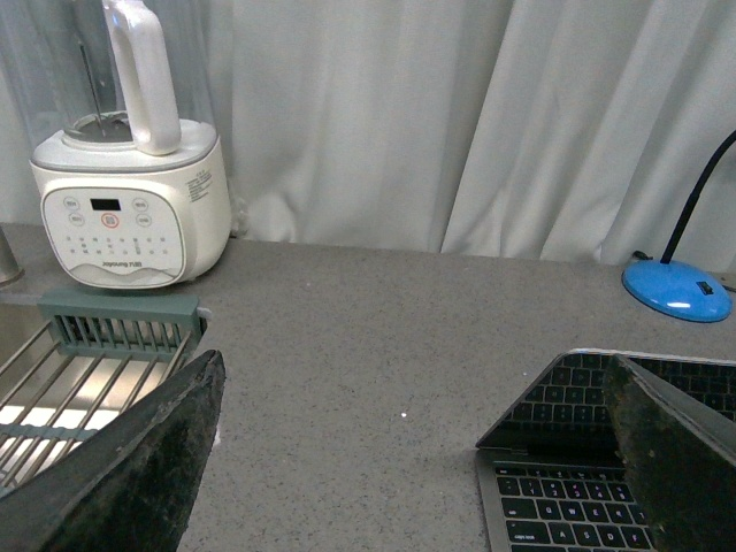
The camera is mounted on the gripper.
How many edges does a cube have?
A cube has 12 edges.
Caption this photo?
Blender and laptop on a grey counter
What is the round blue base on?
The speckled grey countertop
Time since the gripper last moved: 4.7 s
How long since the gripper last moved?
The gripper last moved 4.7 s ago.
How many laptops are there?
There is one laptop.
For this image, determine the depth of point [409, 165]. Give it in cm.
Point [409, 165] sits about 63.4 cm away.
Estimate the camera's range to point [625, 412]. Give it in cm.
Somewhere near 9.0 cm.
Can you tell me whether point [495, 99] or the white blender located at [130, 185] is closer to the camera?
The white blender located at [130, 185], it seems.
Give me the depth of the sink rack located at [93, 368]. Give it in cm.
Maybe 56.8 cm.
